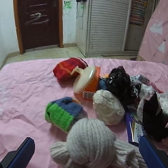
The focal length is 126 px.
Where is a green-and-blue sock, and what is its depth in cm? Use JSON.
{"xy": [62, 113], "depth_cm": 16.1}
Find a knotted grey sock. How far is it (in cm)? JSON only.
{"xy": [91, 151], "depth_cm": 11.3}
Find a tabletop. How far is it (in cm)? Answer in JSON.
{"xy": [7, 94], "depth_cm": 22.9}
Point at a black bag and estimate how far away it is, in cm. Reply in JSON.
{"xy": [118, 84], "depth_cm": 19.7}
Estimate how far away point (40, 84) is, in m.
0.256
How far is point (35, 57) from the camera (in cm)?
202.0
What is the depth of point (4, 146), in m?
0.145
